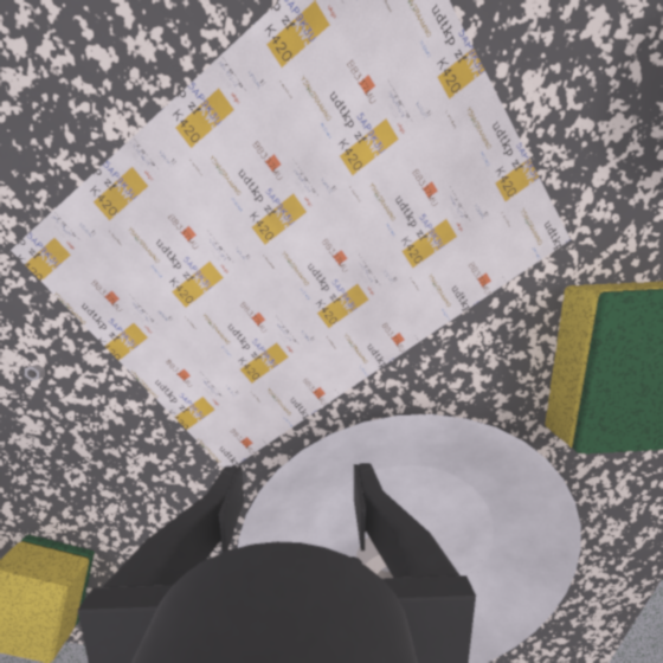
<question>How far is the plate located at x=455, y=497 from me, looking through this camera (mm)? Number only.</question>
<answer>254</answer>
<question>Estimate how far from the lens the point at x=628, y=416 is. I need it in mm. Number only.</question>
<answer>202</answer>
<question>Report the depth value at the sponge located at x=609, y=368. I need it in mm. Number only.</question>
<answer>194</answer>
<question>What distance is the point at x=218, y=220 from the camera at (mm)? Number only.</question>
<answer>200</answer>
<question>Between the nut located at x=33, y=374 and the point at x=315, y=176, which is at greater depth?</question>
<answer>nut located at x=33, y=374</answer>
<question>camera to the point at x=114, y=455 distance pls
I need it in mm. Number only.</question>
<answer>244</answer>
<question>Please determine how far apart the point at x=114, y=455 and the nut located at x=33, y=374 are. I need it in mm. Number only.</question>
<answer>81</answer>
